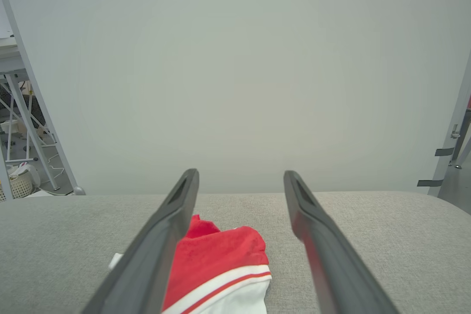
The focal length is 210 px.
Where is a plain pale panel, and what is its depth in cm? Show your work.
Position in the image: (238, 87)
Edge pixels: (43, 97), (457, 97)
Apparent span = 457 - 43 = 414 px
True span ~ 109.4 cm
Distance from the camera = focal length * true span / apparent span = 210 * 109.4 / 414 = 55.5 cm
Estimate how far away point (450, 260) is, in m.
0.26
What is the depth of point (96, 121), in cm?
62.7
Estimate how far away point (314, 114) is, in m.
0.52
